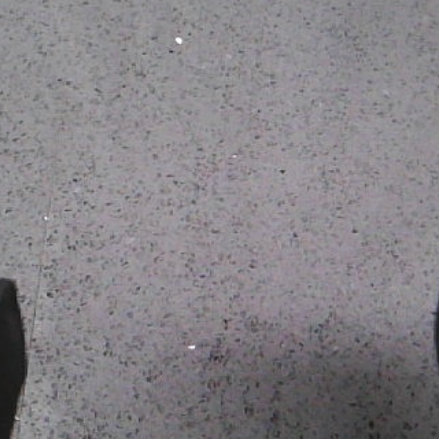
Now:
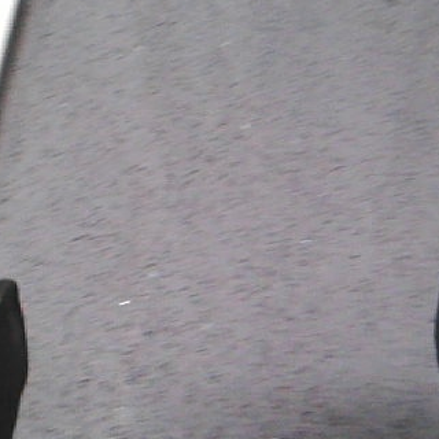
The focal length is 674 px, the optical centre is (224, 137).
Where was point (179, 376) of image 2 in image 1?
[102, 288]
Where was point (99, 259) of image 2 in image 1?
[22, 174]
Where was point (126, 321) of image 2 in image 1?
[49, 236]
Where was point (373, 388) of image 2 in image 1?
[295, 297]
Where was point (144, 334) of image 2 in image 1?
[67, 248]
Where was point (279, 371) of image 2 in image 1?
[203, 282]
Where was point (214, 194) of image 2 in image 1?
[143, 108]
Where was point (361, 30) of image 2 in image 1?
out of view
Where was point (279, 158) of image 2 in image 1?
[211, 73]
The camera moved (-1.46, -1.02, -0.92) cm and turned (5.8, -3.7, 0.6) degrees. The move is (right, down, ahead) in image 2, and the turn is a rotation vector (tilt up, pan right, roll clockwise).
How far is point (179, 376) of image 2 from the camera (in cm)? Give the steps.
In image 1: (102, 288)
Lens distortion: small
Corrected for the turn = (102, 288) rotated by (-5.8, 3.7, -0.6) degrees = (146, 361)
Disparity in x = 146 - 179 = -33 px
Pixels from centre = 146 - 224 = -78 px
Depth = (focal length × move right - pixels from centre × move ahead) / disparity = (674 × (-1.46) - (-78) × (-0.92)) / (-33) = (-984.04 - 71.76) / (-33) = -1055.8 / (-33) = 32.0 cm
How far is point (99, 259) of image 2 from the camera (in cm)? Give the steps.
In image 1: (22, 174)
Lens distortion: small
Corrected for the turn = (22, 174) rotated by (-5.8, 3.7, -0.6) degrees = (67, 244)
Disparity in x = 67 - 99 = -32 px
Pixels from centre = 67 - 224 = -157 px
Depth = (focal length × move right - pixels from centre × move ahead) / disparity = (674 × (-1.46) - (-157) × (-0.92)) / (-32) = (-984.04 - 144.44) / (-32) = -1128.48 / (-32) = 35.3 cm
